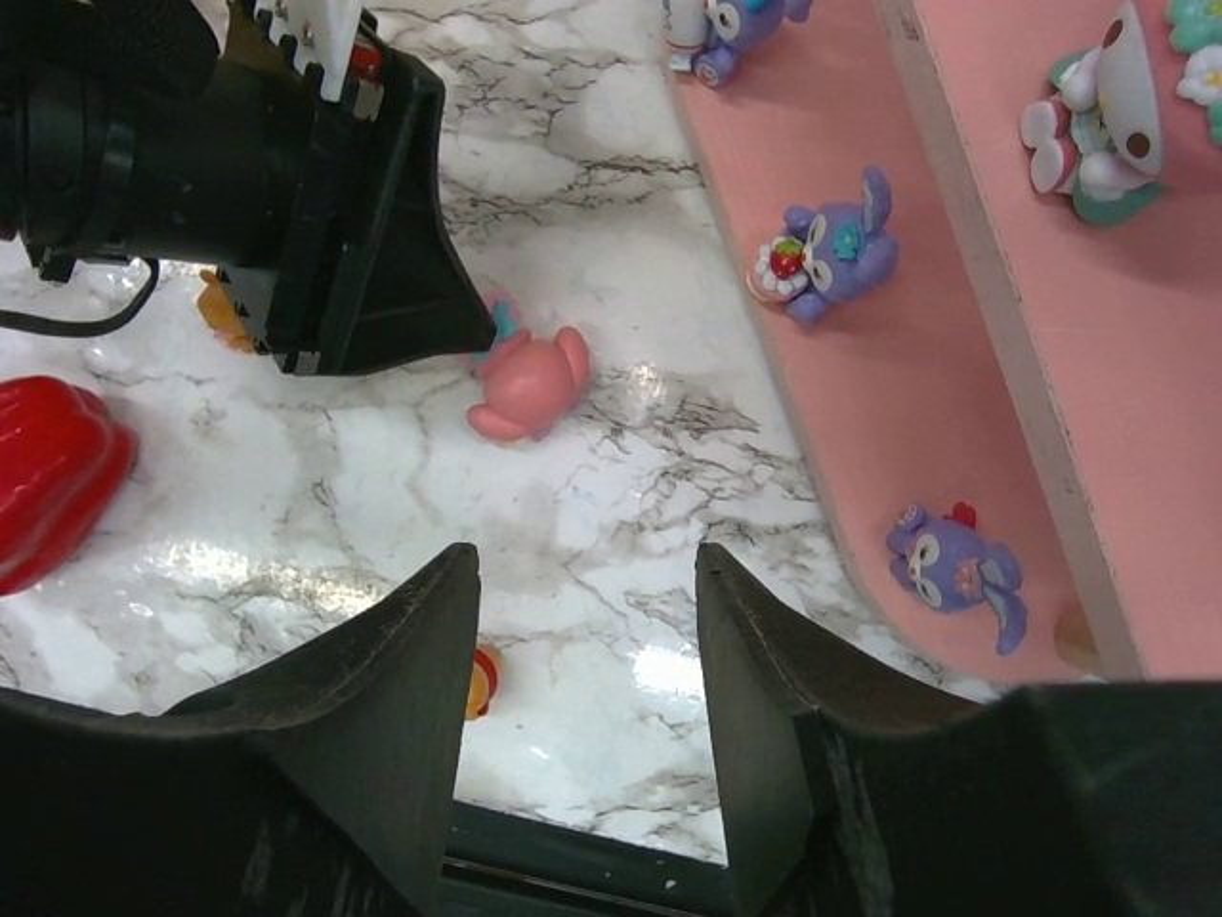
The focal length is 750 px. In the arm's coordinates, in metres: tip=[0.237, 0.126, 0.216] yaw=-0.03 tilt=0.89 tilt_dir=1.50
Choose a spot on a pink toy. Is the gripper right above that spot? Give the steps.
Pink toy: pixel (537, 381)
Spot straight below the gripper: (579, 511)
Offset right in the picture: about -0.018 m
Offset up in the picture: about 0.056 m
Picture right, in the arm's axes = (cos(yaw), sin(yaw)) = (cos(-0.03), sin(-0.03)) = (1.000, -0.030)
Picture up, in the arm's axes = (-sin(yaw), cos(yaw)) = (0.030, 1.000)
Move = offset right * picture right + offset up * picture up = -0.018 * (1.000, -0.030) + 0.056 * (0.030, 1.000) = (-0.016, 0.057) m
Goal = tip + move = (0.237, 0.126) + (-0.016, 0.057) = (0.221, 0.183) m
Length of the move = sqrt((-0.016)^2 + 0.057^2) = 0.059 m
Lined up (within 0.02 m)? 0.059 >= 0.02, so no
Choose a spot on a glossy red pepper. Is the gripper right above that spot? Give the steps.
Glossy red pepper: pixel (65, 453)
Spot straight below the gripper: (579, 511)
Offset right in the picture: about -0.200 m
Offset up in the picture: about 0.027 m
Picture right, in the arm's axes = (cos(yaw), sin(yaw)) = (cos(-0.03), sin(-0.03)) = (1.000, -0.030)
Picture up, in the arm's axes = (-sin(yaw), cos(yaw)) = (0.030, 1.000)
Move = offset right * picture right + offset up * picture up = -0.200 * (1.000, -0.030) + 0.027 * (0.030, 1.000) = (-0.199, 0.033) m
Goal = tip + move = (0.237, 0.126) + (-0.199, 0.033) = (0.038, 0.159) m
Length of the move = sqrt((-0.199)^2 + 0.033^2) = 0.202 m
Lined up (within 0.02 m)? 0.202 >= 0.02, so no
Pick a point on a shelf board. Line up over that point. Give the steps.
Shelf board: pixel (1104, 316)
Spot straight below the gripper: (579, 511)
Offset right in the picture: about 0.114 m
Offset up in the picture: about 0.051 m
Picture right, in the arm's axes = (cos(yaw), sin(yaw)) = (cos(-0.03), sin(-0.03)) = (1.000, -0.030)
Picture up, in the arm's axes = (-sin(yaw), cos(yaw)) = (0.030, 1.000)
Move = offset right * picture right + offset up * picture up = 0.114 * (1.000, -0.030) + 0.051 * (0.030, 1.000) = (0.116, 0.048) m
Goal = tip + move = (0.237, 0.126) + (0.116, 0.048) = (0.353, 0.174) m
Length of the move = sqrt(0.116^2 + 0.048^2) = 0.126 m
Lined up to begin with (within 0.02 m)? 0.126 >= 0.02, so no
